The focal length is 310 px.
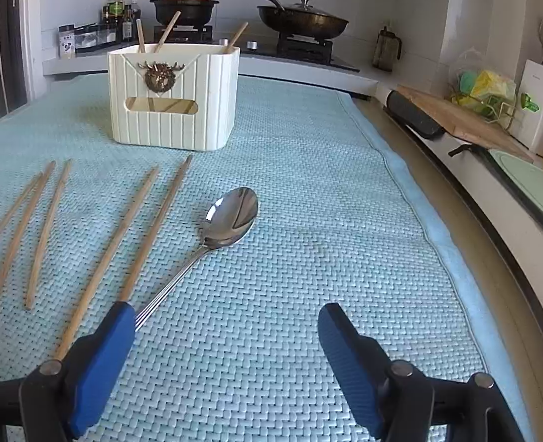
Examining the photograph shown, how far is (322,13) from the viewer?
827mm

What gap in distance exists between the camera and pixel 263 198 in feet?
1.005

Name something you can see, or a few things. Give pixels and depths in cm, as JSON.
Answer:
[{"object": "spoon", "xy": [226, 221], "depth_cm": 24.2}, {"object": "holder", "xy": [175, 110], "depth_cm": 33.9}]

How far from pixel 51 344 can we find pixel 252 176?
255 millimetres

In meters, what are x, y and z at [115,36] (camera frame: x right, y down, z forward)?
(-0.586, -0.736, 0.945)

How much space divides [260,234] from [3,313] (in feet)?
0.700

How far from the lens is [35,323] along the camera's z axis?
0.147 m

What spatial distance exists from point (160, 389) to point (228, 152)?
0.984 feet

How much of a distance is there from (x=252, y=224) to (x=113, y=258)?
4.48 inches

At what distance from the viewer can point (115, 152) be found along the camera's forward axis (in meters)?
0.348

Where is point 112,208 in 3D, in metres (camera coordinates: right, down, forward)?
(-0.145, -0.012, 0.255)

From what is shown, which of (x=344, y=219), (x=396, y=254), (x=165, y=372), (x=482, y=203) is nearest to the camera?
(x=165, y=372)

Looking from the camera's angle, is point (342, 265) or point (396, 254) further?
point (396, 254)

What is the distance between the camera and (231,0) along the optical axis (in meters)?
1.066

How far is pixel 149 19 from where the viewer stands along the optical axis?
1082 millimetres

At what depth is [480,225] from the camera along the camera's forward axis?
13.72 inches

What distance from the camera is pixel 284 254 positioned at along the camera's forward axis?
247 mm

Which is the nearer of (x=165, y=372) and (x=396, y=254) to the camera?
(x=165, y=372)
